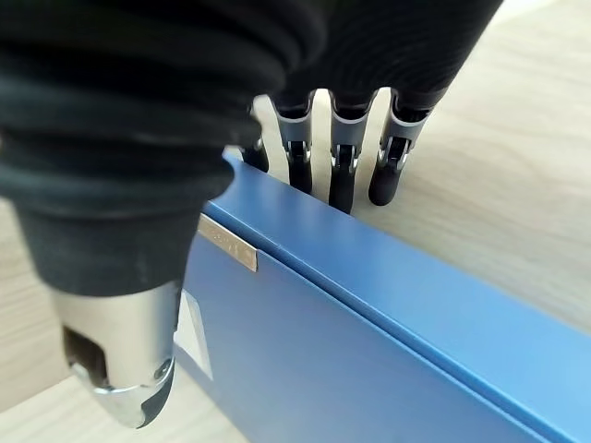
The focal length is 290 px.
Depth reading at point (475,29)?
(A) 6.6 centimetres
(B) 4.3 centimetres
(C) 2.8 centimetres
A
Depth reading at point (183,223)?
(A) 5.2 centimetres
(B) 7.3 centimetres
B
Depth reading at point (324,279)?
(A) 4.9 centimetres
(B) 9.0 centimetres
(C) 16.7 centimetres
B
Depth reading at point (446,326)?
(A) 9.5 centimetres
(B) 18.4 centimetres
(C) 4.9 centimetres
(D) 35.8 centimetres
A
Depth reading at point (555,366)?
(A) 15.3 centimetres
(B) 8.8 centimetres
B
